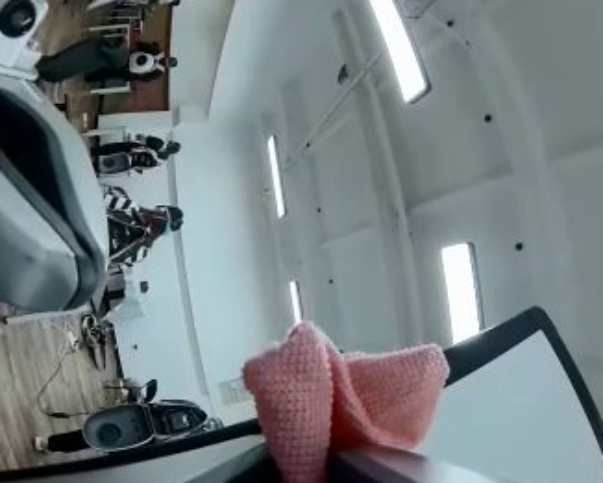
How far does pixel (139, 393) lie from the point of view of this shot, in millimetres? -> 3201 mm or so.
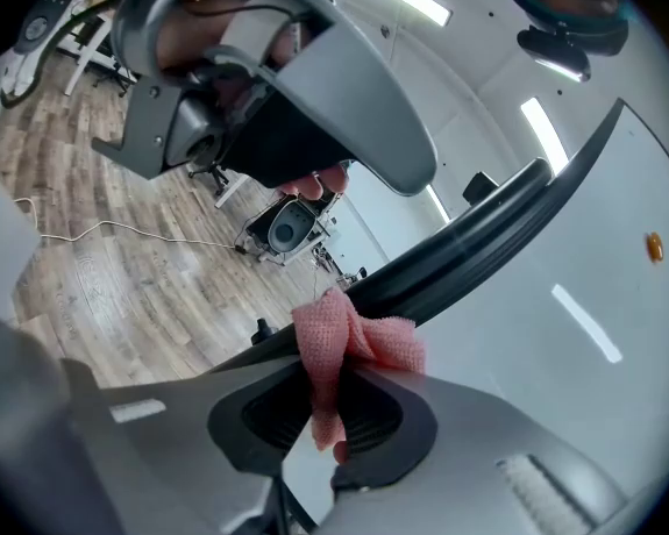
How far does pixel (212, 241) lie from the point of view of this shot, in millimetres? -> 1268 mm or so.
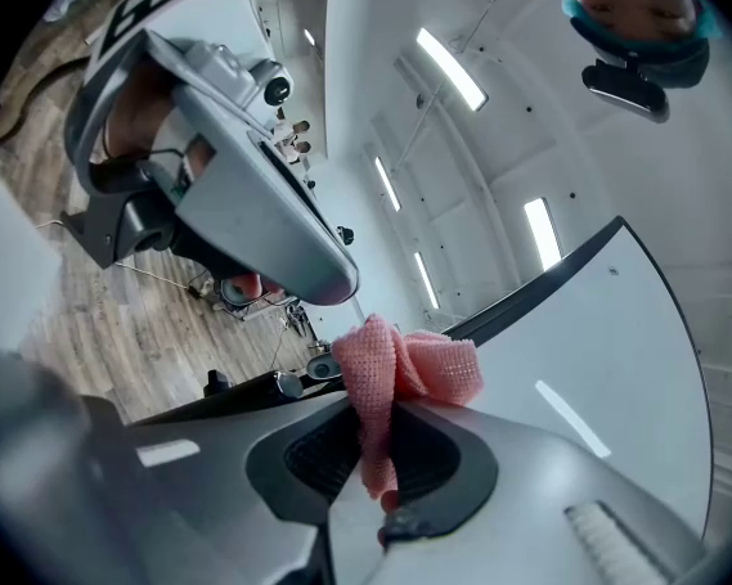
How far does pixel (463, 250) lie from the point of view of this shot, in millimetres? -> 3033 mm or so.
